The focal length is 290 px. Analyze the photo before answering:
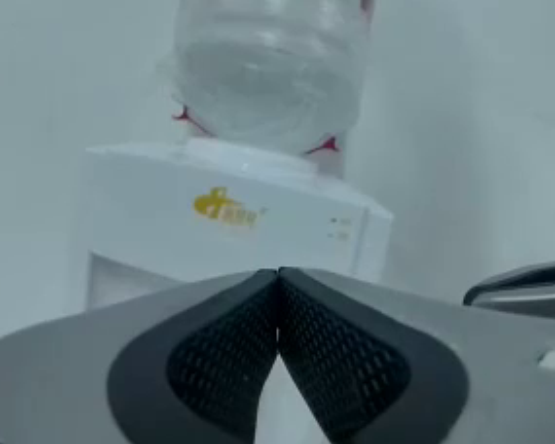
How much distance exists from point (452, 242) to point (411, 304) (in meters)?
0.594

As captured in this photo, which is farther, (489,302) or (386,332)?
(489,302)

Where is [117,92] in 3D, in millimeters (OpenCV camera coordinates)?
(-323, -237, 500)

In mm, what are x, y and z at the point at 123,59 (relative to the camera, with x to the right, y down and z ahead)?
(-316, -304, 483)

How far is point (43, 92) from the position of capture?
1.633ft

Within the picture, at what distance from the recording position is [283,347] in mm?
119

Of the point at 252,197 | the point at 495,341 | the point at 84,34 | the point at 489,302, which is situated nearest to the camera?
the point at 495,341

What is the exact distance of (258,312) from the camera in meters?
0.101

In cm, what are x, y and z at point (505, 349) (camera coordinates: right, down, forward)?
(4.8, 3.1, 5.7)

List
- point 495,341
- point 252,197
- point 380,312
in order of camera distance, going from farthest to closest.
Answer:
point 252,197 → point 380,312 → point 495,341

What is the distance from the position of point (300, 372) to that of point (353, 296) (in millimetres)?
37

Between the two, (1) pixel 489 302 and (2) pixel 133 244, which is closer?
(1) pixel 489 302

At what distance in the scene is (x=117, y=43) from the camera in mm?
475

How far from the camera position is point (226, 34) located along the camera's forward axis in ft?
0.831

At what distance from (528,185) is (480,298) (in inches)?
23.83

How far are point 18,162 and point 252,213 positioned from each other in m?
0.634

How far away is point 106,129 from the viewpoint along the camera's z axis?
20.44 inches

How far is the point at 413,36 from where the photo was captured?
474 millimetres

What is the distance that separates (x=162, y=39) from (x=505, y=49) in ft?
2.480

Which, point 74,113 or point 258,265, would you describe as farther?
point 74,113

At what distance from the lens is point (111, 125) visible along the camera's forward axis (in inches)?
20.37

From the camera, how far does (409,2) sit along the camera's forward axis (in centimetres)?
45.5

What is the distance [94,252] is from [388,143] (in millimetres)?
501
